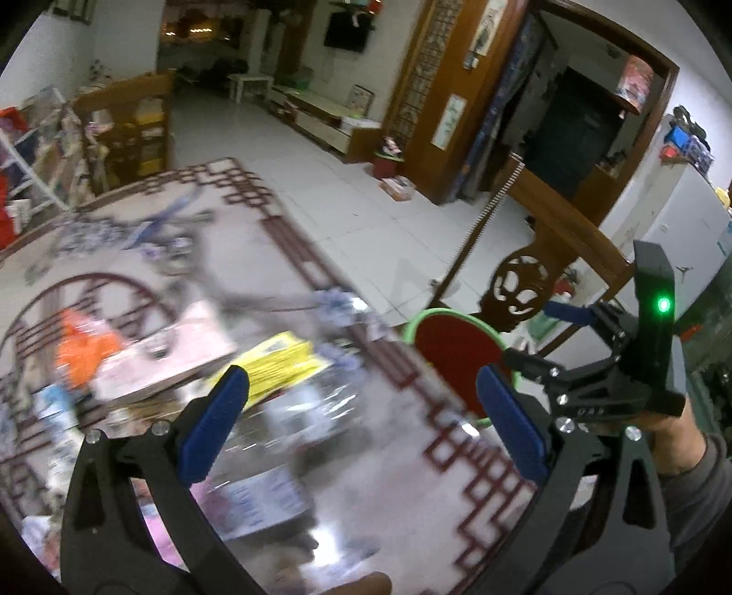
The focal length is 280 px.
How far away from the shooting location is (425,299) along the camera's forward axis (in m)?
1.53

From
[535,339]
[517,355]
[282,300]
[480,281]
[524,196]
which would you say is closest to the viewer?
[517,355]

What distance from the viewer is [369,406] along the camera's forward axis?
0.964ft

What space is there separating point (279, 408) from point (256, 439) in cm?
4.3

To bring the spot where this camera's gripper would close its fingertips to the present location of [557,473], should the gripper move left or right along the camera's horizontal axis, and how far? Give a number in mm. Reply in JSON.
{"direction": "right", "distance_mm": 48}

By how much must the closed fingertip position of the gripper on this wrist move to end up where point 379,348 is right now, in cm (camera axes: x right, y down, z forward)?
(1.9, 4.3, 21.8)

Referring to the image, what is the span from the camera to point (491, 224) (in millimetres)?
2444

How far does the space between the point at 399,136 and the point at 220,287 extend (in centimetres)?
242.4

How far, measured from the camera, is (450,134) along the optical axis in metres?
1.96

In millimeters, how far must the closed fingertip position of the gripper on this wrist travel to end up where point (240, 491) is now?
172

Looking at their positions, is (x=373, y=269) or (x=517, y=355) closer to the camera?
(x=517, y=355)

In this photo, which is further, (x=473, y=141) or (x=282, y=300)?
(x=473, y=141)

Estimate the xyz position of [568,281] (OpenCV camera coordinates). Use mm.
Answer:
(1345, -36, 1498)

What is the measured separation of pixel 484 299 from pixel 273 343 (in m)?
0.59

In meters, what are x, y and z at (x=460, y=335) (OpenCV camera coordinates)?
(0.204, 0.103, 0.569)

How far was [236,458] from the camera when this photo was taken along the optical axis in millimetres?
216

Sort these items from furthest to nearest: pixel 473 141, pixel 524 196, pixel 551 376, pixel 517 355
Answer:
pixel 473 141, pixel 524 196, pixel 517 355, pixel 551 376

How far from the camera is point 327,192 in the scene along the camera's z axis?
78.99 inches

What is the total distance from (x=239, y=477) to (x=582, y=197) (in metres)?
3.10

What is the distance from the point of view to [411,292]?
153.7 centimetres

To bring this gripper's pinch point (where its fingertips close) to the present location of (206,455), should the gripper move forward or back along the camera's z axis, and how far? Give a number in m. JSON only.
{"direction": "back", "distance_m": 0.064}

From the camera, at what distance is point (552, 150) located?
9.274ft

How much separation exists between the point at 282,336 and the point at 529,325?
175.6cm

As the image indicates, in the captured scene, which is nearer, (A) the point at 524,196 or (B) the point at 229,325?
(B) the point at 229,325

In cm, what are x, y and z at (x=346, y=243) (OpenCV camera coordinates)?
(-10.3, -25.9, 166.2)

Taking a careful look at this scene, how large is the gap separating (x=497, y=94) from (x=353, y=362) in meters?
2.34

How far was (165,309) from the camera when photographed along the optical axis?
0.966 feet
